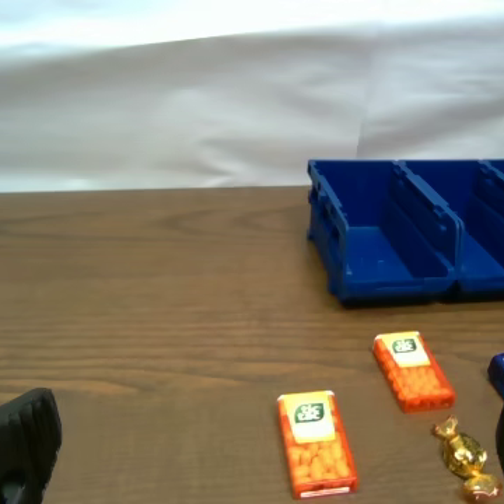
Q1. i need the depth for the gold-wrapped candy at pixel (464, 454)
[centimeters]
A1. Depth: 27.4 cm.

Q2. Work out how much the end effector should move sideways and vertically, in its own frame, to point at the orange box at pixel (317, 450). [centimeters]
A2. Go 2.1 cm right and 15.3 cm down.

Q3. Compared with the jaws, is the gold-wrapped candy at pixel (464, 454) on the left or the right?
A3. I'm going with right.

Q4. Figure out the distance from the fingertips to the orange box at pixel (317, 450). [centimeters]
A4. 19.6 cm, roughly.

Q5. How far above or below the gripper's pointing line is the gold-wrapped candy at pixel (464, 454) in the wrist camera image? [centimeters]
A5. 15.7 cm down in the tool frame.

